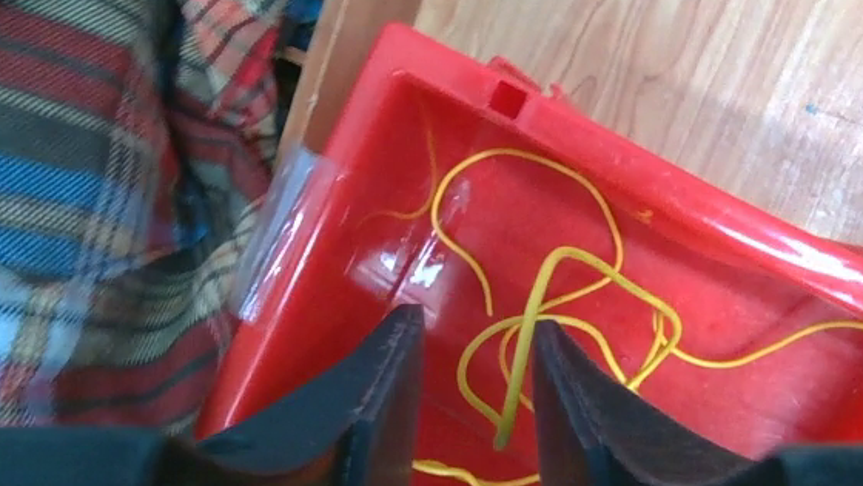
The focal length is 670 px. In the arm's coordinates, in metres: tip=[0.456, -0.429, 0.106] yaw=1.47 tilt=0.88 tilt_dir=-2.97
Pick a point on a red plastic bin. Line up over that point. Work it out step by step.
Red plastic bin: pixel (315, 297)
Going straight down, the gripper lands at: (545, 292)
Error right in the picture ≈ -0.047 m
Error up in the picture ≈ 0.002 m
Picture right, in the arm's axes = (cos(yaw), sin(yaw)) = (cos(1.47), sin(1.47)) = (0.101, 0.995)
Picture up, in the arm's axes = (-sin(yaw), cos(yaw)) = (-0.995, 0.101)
Move = error right × picture right + error up × picture up = -0.047 × (0.101, 0.995) + 0.002 × (-0.995, 0.101) = (-0.007, -0.047) m
Goal = tip + move = (0.456, -0.429) + (-0.007, -0.047) = (0.449, -0.476) m
Distance to move = √((-0.007)² + (-0.047)²) = 0.048 m
Already lined up (within 0.02 m)? 0.048 ≥ 0.02, so no
